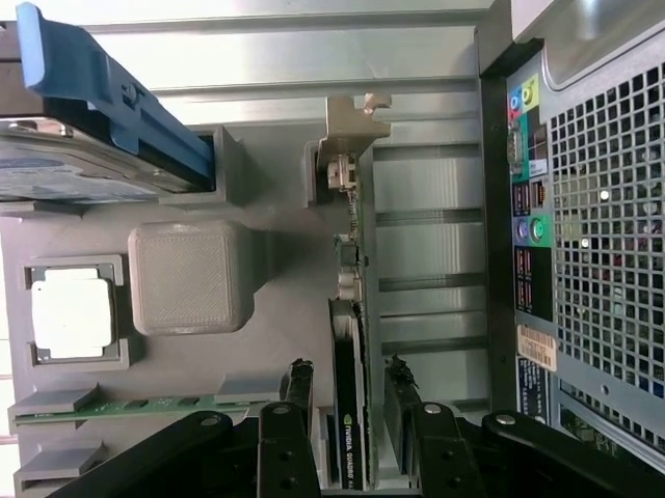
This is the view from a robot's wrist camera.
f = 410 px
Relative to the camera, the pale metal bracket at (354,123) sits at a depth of 120 mm.
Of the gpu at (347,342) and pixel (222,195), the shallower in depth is the gpu at (347,342).
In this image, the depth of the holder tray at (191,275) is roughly 100 mm.
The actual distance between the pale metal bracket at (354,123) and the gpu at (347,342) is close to 89 mm.
